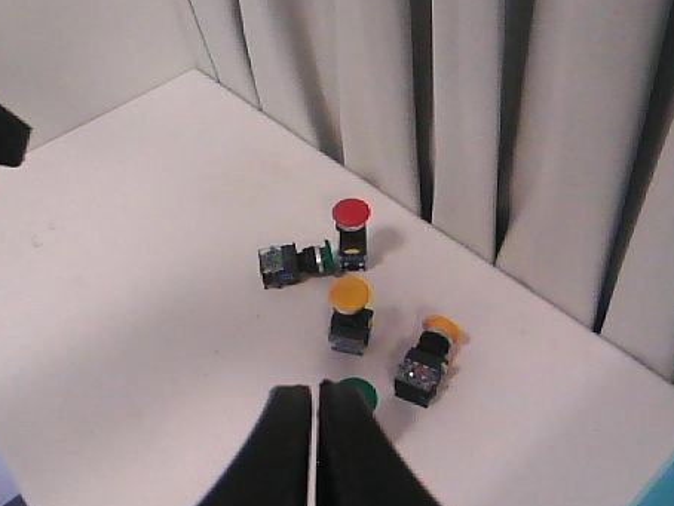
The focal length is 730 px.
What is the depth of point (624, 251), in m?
0.63
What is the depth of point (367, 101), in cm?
77.0
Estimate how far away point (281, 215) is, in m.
0.85
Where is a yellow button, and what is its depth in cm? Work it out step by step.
Pixel: (351, 293)
Edge pixels: (336, 307), (363, 280)
Size in pixels = √((363 - 336)² + (307 - 280)²) = 38 px
True size ≈ 3.6 cm
Depth = focal length · true size / size in pixels = 730 · 3.6 / 38 = 69.2 cm
